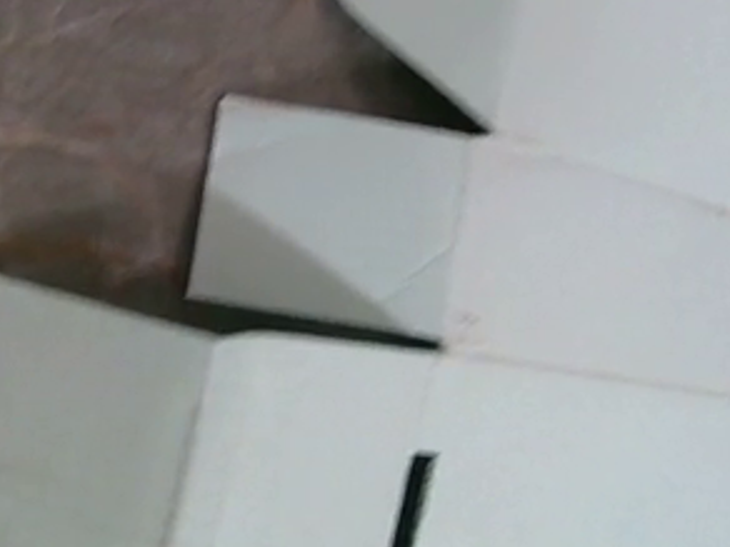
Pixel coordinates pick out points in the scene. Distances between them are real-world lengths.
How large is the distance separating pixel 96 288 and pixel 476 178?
69 mm

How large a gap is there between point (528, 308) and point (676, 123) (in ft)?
0.177

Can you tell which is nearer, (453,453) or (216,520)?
(216,520)

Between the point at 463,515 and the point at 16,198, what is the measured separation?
0.316 ft

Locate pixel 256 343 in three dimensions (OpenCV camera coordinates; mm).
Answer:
(-16, 10, 147)

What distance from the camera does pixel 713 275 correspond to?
0.217 m

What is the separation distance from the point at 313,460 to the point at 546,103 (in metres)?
0.079

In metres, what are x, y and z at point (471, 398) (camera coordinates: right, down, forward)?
(0.018, 0.022, 0.179)

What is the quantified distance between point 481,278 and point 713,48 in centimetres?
7.7

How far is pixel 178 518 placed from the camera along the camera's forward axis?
0.146 metres

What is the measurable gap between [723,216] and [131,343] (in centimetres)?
13.6

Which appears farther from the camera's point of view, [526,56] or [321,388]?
[526,56]

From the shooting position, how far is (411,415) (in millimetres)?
171

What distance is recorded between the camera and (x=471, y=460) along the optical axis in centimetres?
18.2

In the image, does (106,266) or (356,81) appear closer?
(106,266)

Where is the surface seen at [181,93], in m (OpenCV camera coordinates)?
(-0.031, -0.031, 0.165)

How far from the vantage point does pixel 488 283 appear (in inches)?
7.09

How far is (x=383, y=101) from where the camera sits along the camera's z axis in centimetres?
18.8

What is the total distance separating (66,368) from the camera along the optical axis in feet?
0.481

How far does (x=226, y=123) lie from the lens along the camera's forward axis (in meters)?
0.168

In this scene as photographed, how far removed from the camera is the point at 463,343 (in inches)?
6.99
